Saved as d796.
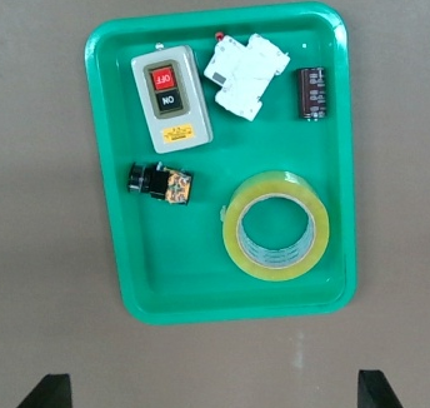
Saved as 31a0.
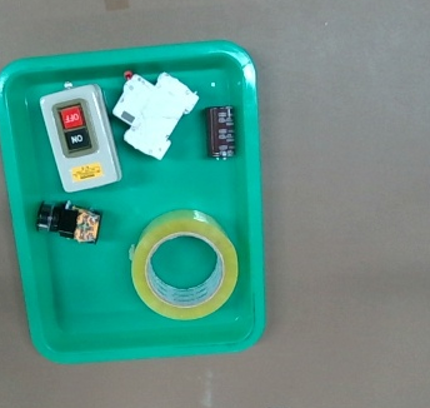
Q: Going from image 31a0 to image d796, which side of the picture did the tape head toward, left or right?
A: Right
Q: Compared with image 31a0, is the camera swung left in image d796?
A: Yes
